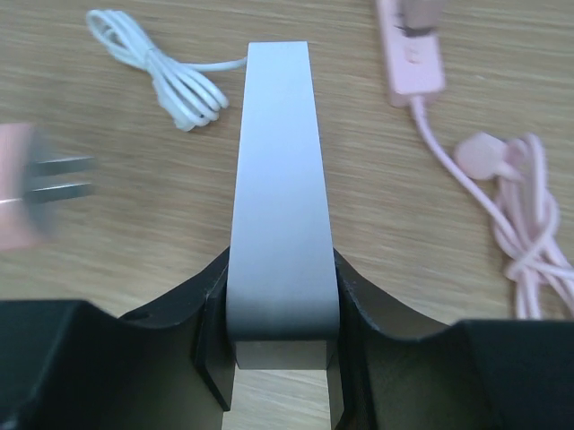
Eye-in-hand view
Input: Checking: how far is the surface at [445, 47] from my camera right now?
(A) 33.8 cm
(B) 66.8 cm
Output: A
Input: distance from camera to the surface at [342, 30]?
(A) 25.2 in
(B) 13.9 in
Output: B
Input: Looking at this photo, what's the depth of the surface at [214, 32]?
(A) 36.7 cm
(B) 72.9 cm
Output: A
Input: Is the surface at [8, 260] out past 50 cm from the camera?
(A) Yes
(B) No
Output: B
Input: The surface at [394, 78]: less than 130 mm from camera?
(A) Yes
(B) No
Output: B
